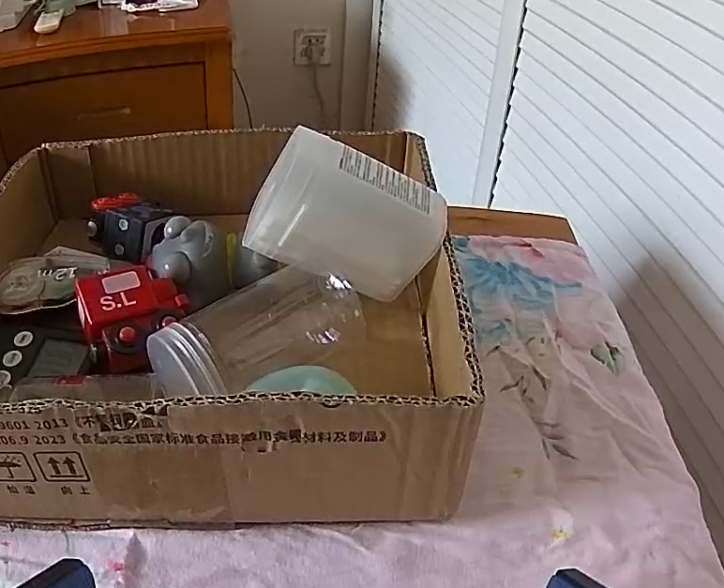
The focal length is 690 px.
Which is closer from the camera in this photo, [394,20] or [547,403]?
[547,403]

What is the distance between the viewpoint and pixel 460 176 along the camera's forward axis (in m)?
1.063

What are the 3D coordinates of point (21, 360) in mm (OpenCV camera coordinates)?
(-170, 29, 320)

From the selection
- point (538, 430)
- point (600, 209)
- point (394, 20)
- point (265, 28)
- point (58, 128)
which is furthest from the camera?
point (265, 28)

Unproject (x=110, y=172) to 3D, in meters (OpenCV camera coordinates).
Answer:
(-0.163, -0.084, 0.434)

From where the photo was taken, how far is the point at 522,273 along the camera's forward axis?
17.49 inches

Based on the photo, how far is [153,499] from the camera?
10.44 inches

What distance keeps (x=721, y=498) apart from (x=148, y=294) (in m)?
0.427

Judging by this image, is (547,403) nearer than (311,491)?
No

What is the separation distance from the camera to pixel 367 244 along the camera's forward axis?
328 millimetres

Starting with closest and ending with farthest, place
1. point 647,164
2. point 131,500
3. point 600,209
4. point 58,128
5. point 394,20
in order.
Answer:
1. point 131,500
2. point 647,164
3. point 600,209
4. point 58,128
5. point 394,20

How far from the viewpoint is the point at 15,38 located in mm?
1074

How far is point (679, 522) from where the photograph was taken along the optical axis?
289mm

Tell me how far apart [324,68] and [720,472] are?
1334 mm

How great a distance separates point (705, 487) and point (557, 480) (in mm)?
256

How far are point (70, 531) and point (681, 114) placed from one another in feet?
1.639

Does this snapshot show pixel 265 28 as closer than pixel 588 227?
No

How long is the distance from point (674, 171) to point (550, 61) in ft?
0.780

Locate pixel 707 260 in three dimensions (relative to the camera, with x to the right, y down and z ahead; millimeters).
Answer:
(259, -33, 481)

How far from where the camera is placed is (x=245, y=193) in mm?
455

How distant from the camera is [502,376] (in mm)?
366

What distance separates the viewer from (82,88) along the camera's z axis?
108.3 cm

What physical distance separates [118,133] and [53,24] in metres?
0.238
